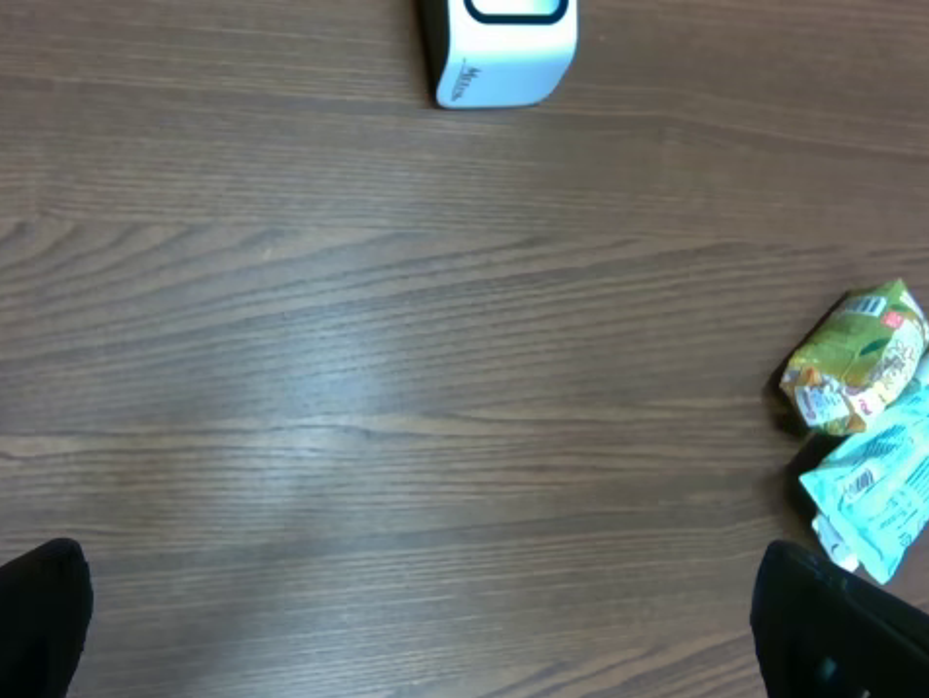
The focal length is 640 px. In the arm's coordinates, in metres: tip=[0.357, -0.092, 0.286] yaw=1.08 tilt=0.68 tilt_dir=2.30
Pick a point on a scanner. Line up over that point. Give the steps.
Scanner: at (505, 47)
Spot straight below the gripper: (274, 493)
Offset right in the image ~ 0.125 m
Offset up in the image ~ 0.274 m
Image right, in the arm's axes = (cos(yaw), sin(yaw)) = (cos(1.08), sin(1.08)) = (0.471, 0.882)
Image up, in the arm's axes = (-sin(yaw), cos(yaw)) = (-0.882, 0.471)
Move = offset right * image right + offset up * image up = 0.125 * (0.471, 0.882) + 0.274 * (-0.882, 0.471) = (-0.183, 0.239) m
Target = tip + move = (0.357, -0.092) + (-0.183, 0.239) = (0.174, 0.147) m
Distance to move = sqrt((-0.183)**2 + 0.239**2) = 0.301 m
Lined up before the move (within 0.02 m)? 0.301 >= 0.02, so no
